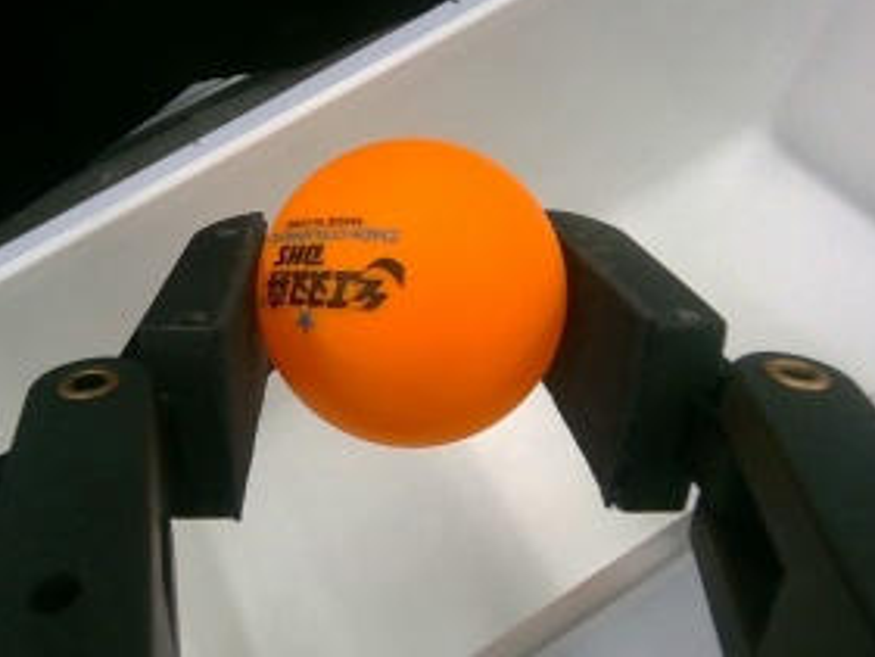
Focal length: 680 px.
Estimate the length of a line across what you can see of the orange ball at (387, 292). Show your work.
True size ~ 4.0 cm
Edges: (260, 292), (565, 292)
Size in the image = 565 - 260 = 305 px
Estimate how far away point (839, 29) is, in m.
0.178
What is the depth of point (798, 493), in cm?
5.6
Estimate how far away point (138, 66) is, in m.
1.083
